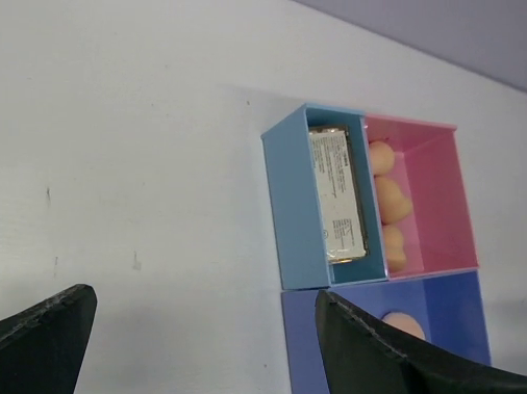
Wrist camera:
Q: Would you mind estimating how wide the palette at pixel (337, 192) is? Reply in plain English.
A: The physical width of the palette at pixel (337, 192) comes out to 35 millimeters.
Q: Work out how far the tray at pixel (286, 207) is from the palette at pixel (337, 192). Reply in plain English.
A: The distance separating the tray at pixel (286, 207) and the palette at pixel (337, 192) is roughly 49 millimeters.
Q: Give me a length estimate for the palette at pixel (337, 192). Reply in plain English.
A: The object referred to as the palette at pixel (337, 192) is roughly 129 millimeters long.
